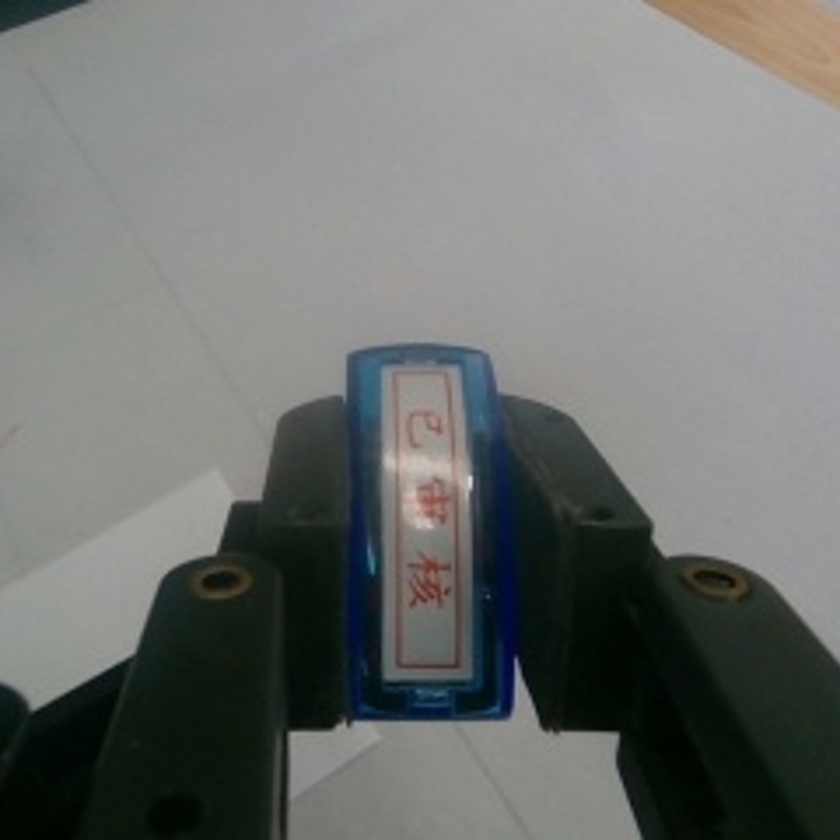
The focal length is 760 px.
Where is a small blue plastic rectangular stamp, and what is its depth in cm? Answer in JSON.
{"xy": [432, 533], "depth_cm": 8.9}
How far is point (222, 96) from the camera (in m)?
0.391
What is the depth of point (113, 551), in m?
0.252
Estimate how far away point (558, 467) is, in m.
0.085
